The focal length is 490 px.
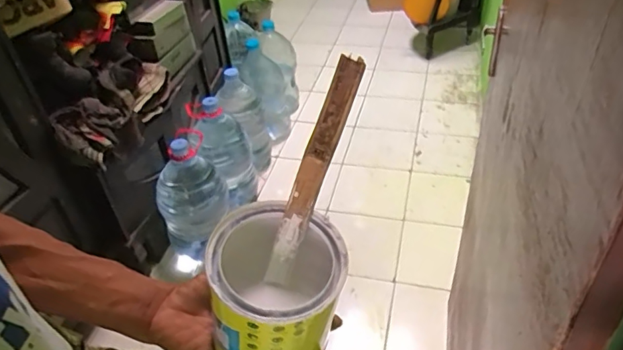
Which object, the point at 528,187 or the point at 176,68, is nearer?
the point at 528,187

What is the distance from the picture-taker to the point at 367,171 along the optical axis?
2186mm

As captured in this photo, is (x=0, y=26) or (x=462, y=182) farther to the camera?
(x=462, y=182)

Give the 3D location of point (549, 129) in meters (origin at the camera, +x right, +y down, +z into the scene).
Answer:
(0.247, -0.048, 0.506)

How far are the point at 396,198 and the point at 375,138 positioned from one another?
45.3 cm

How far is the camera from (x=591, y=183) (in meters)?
0.37

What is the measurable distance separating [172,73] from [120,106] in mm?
382

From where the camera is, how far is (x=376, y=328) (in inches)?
61.90

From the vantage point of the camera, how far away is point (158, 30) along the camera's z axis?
181.5cm

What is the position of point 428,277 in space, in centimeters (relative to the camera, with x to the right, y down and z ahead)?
(40.6, 35.5, 169.1)

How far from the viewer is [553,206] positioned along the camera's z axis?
461 mm

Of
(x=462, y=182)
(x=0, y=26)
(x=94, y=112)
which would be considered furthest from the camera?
(x=462, y=182)

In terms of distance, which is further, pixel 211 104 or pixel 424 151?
pixel 424 151

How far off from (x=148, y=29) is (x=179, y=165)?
1.728 ft

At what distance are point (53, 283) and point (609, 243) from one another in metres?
0.45

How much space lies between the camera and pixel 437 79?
275.7 cm

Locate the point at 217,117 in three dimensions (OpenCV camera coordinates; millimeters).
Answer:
(-362, -223, 1871)

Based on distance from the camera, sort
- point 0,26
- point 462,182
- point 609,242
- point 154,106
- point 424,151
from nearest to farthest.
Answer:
point 609,242 < point 0,26 < point 154,106 < point 462,182 < point 424,151

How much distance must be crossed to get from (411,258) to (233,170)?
0.76 m

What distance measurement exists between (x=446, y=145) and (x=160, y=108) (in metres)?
1.31

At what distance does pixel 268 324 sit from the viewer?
13.05 inches

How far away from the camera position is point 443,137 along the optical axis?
2338 millimetres

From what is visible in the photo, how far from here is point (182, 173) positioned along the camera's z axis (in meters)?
1.71
